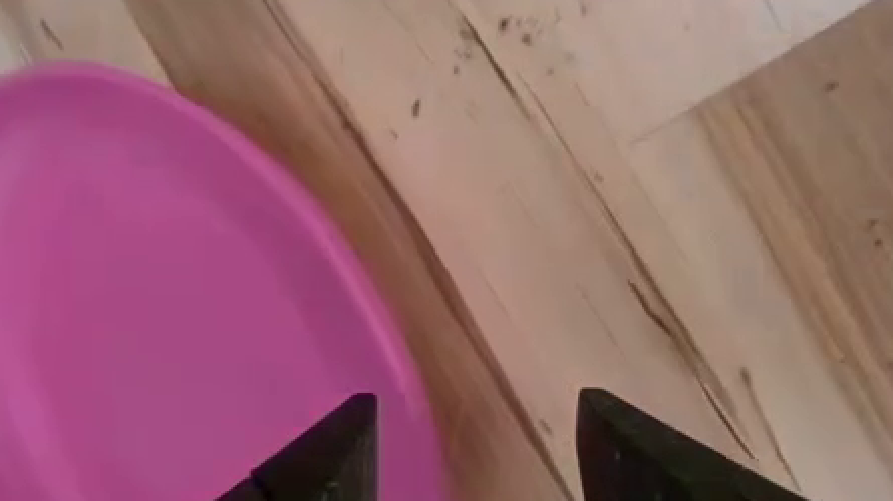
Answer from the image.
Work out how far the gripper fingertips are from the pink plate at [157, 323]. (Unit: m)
approximately 0.116m
